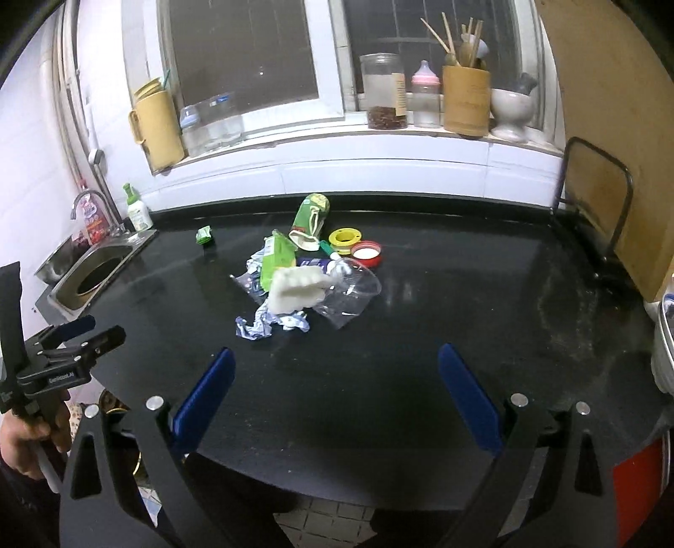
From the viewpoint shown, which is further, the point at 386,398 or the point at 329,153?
the point at 329,153

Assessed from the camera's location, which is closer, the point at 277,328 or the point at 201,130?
the point at 277,328

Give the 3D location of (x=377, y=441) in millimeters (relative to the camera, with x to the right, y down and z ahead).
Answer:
(37, 156, 207)

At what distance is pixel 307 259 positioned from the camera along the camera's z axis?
42.5cm

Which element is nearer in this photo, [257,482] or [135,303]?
[257,482]

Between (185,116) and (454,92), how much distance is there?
641 millimetres

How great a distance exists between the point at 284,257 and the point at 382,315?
0.521ft

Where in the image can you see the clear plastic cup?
(352, 293)

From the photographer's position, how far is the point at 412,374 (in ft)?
0.846

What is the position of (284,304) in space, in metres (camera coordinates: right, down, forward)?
(-0.061, 0.032, 0.292)

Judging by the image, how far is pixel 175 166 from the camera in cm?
57.3

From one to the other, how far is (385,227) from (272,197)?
0.278m

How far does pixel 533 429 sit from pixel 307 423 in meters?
0.224

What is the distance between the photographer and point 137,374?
0.278 meters

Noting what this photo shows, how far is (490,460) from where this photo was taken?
0.167m

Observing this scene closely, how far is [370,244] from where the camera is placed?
0.423 metres

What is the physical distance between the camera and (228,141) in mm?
549

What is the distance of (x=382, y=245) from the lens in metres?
0.442
